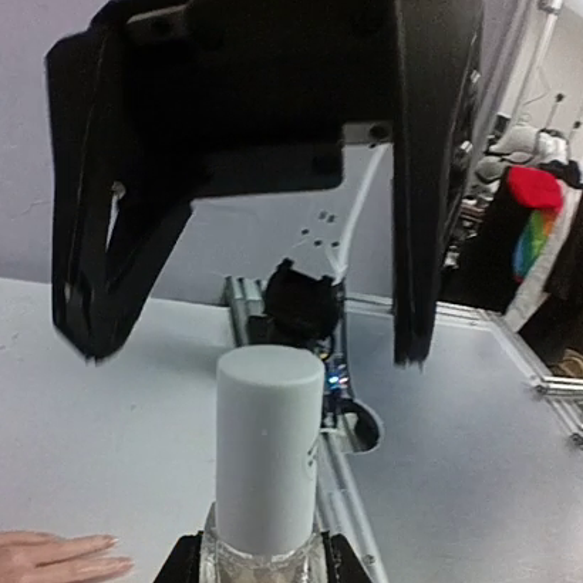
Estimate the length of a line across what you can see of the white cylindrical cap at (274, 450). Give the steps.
Actual size: about 1.4 cm
Edge pixels: (218, 448), (314, 452)
Apparent size = sqrt((314 - 218)^2 + (452 - 448)^2) = 96 px
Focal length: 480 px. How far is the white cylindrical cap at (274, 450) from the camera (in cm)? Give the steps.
Depth = focal length * actual size / apparent size = 480 * 1.4 / 96 = 7.0 cm
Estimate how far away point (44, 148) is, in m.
0.585
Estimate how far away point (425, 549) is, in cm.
42.2
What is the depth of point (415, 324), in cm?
7.5
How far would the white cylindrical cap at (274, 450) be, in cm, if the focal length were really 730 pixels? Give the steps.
Depth = focal length * actual size / apparent size = 730 * 1.4 / 96 = 10.6 cm
